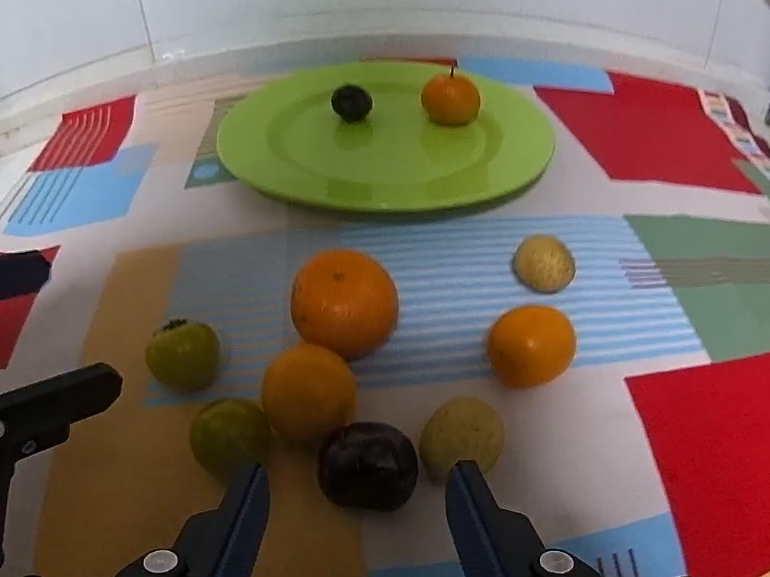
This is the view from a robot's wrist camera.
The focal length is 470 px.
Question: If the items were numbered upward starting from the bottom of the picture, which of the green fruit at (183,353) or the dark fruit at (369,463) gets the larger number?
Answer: the green fruit

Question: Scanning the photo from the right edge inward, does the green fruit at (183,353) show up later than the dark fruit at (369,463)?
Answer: yes

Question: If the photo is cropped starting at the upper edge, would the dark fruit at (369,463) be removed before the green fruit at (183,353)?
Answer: no

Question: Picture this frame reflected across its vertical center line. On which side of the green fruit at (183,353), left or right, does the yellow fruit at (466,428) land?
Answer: left

